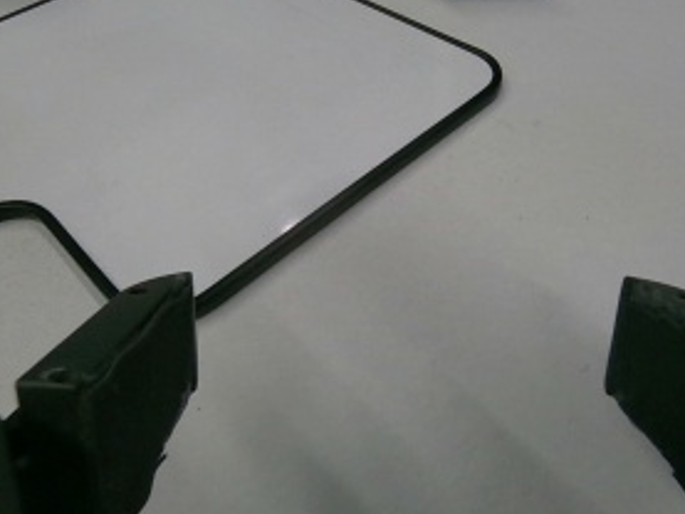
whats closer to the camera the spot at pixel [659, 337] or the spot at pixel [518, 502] the spot at pixel [659, 337]
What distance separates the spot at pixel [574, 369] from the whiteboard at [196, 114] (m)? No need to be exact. around 0.15 m
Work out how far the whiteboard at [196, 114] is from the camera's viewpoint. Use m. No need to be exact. around 0.20 m
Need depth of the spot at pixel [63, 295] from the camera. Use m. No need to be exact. around 0.16 m
